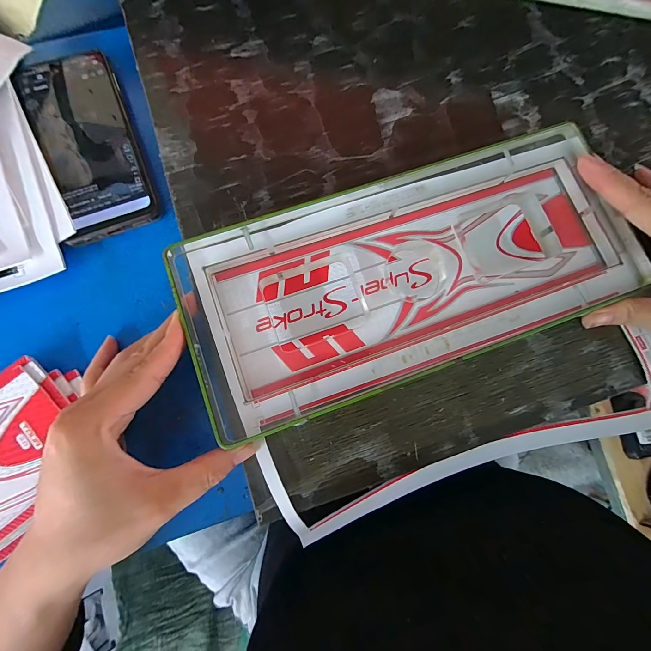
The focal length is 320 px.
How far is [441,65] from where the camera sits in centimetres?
27.3

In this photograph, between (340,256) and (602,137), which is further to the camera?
(602,137)

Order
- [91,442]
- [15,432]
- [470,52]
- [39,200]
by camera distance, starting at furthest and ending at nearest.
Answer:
1. [470,52]
2. [39,200]
3. [15,432]
4. [91,442]

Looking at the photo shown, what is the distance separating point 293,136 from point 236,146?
0.148 ft

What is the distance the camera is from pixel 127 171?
0.257m

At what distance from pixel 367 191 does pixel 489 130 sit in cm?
13.2

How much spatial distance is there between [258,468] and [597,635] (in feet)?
1.084

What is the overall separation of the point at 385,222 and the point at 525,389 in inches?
6.07

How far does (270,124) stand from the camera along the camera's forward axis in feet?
0.846

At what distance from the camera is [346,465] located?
215 mm

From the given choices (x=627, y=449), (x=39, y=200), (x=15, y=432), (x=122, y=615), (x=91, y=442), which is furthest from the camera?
(x=627, y=449)

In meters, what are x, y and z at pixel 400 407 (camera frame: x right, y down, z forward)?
(0.052, 0.056, 0.222)

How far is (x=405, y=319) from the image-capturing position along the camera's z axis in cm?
22.4

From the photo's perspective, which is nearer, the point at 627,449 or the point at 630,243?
the point at 630,243

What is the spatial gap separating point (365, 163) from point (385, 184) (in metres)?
0.043

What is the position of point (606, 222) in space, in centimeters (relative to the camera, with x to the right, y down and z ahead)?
(20.0, -7.3, 22.4)

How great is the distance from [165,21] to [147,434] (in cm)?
33.3

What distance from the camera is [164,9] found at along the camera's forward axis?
0.272 metres

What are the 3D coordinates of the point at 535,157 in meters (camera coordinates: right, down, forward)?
(0.159, -0.127, 0.240)

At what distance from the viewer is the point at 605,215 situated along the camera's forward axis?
0.732 feet

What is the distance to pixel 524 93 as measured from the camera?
0.890 ft

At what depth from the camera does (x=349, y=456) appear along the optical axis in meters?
0.216

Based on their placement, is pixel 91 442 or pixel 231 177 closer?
pixel 91 442
